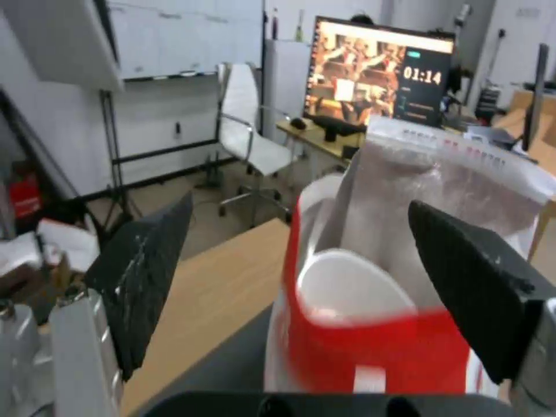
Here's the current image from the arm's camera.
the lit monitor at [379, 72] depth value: 1.3 m
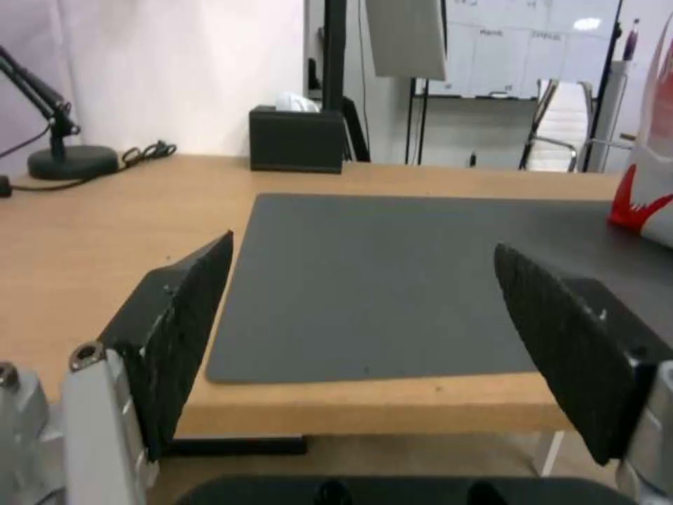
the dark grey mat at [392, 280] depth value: 0.4 m
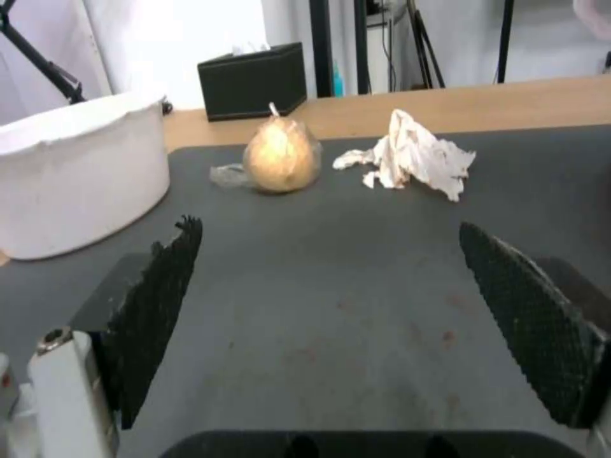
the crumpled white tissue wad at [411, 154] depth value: 0.3 m
